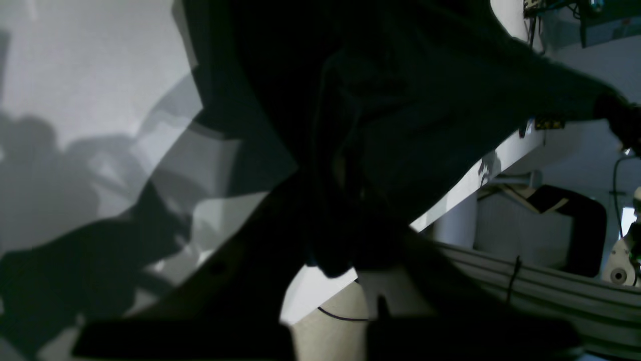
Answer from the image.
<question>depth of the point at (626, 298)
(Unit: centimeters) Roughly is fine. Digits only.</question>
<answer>31</answer>
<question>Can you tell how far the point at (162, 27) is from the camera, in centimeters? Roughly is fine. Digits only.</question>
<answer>14</answer>
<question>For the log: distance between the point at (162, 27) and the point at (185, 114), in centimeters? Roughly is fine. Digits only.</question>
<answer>5</answer>
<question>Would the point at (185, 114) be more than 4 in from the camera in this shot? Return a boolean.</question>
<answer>True</answer>
